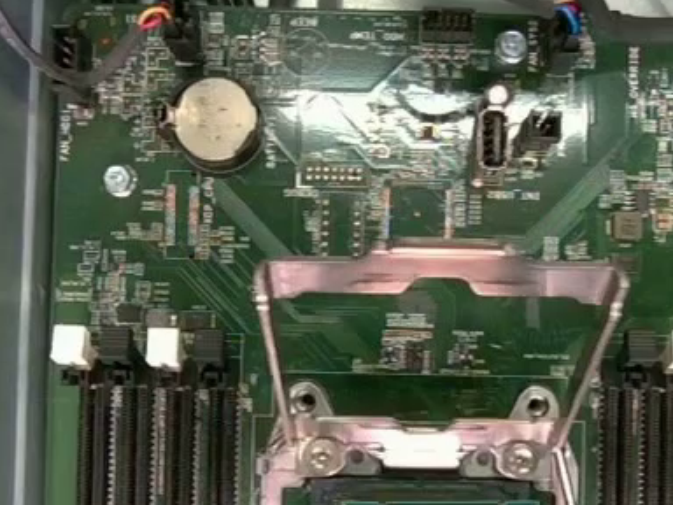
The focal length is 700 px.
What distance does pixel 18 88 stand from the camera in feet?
0.550

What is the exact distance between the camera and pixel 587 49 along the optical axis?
0.172 metres

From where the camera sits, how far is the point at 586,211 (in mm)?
167

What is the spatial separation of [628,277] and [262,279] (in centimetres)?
8.9

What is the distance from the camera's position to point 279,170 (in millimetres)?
173

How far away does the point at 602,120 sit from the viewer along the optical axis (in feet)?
0.556

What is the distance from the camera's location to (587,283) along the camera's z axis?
0.539 feet

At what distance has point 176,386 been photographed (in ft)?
0.538

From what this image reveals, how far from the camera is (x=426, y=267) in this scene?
169mm

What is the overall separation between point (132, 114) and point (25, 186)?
3.0 centimetres

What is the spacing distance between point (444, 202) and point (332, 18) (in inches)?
2.09

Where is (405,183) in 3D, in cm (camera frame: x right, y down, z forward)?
(1.7, -1.7, 17.1)

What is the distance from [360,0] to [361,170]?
51mm

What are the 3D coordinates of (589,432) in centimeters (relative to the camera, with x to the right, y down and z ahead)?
(6.1, 4.3, 15.8)

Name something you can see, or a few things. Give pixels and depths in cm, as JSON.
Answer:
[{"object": "cover", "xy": [433, 263], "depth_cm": 16.8}]
